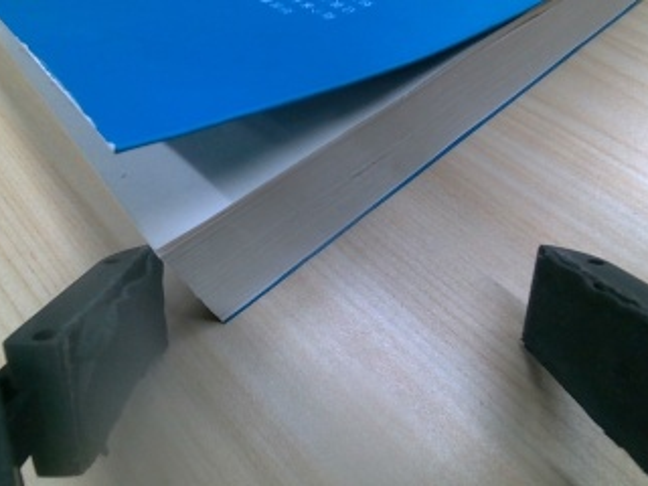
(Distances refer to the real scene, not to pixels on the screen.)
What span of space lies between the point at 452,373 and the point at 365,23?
77 millimetres

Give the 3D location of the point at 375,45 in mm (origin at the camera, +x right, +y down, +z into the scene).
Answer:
(10, -38, 86)

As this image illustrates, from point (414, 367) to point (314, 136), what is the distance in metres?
0.055

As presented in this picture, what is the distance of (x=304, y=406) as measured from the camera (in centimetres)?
9.4

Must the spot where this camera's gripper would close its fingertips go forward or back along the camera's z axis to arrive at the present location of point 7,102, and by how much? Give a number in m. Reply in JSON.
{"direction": "forward", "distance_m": 0.020}

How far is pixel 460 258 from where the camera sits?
0.112 m

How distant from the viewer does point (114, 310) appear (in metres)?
0.068

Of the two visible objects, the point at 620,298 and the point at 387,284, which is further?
the point at 387,284

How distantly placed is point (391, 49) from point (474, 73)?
32 mm

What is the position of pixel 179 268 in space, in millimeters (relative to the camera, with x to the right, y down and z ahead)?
(-26, 5, 78)

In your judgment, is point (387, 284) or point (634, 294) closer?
point (634, 294)

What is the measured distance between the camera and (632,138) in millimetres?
131

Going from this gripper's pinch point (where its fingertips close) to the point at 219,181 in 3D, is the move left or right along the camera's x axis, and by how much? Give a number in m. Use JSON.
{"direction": "left", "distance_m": 0.023}

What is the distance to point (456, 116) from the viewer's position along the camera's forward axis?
0.383 ft

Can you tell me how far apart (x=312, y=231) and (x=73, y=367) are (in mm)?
58

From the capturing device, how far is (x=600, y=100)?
13.9cm

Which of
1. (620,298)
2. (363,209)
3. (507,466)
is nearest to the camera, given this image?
(620,298)

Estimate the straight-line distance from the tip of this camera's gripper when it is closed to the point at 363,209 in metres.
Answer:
0.016

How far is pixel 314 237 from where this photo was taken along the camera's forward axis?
106 mm

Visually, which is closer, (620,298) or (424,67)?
(620,298)

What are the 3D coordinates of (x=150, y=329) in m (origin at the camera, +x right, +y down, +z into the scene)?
(-0.032, 0.016, 0.081)

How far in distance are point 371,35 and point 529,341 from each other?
7.4cm

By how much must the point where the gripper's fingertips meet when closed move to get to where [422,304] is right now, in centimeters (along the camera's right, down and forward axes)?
(1.9, 0.8, -0.7)

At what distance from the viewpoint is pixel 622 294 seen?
6.8cm

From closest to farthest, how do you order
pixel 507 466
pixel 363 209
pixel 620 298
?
pixel 620 298 < pixel 507 466 < pixel 363 209

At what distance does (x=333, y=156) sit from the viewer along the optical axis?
88 millimetres

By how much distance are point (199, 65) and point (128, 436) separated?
0.075 m
